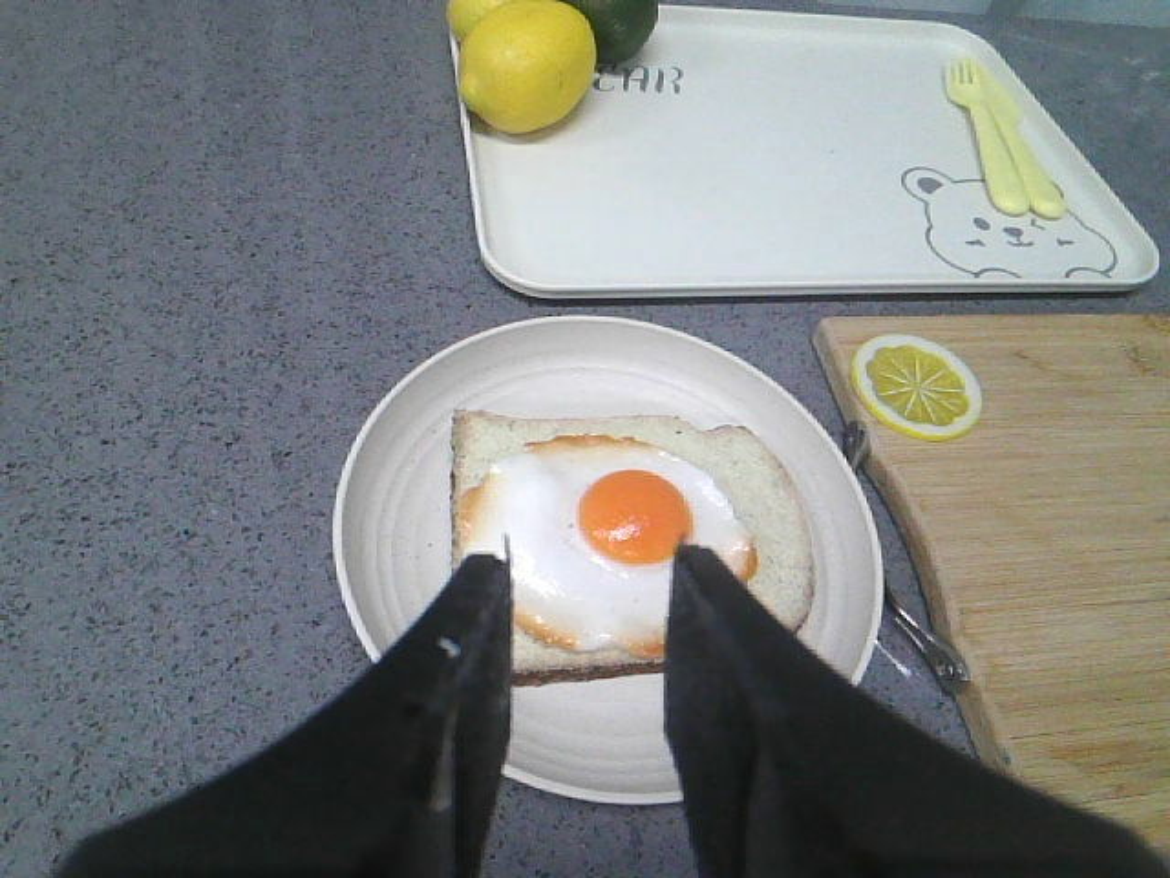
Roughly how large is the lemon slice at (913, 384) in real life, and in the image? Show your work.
Real span ≈ 5.9 cm
Edges: (854, 355), (978, 417)
Span in pixels = sqrt((978 - 854)^2 + (417 - 355)^2) = 139 px
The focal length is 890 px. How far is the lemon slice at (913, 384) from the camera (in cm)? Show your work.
Depth = focal length * real span / span in pixels = 890 * 5.9 / 139 = 37.8 cm
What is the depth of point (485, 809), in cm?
9.8
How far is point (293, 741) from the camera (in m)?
0.07
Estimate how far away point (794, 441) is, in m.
0.37
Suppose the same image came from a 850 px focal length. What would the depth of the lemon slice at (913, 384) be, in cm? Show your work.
Depth = focal length * real span / span in pixels = 850 * 5.9 / 139 = 36.1 cm
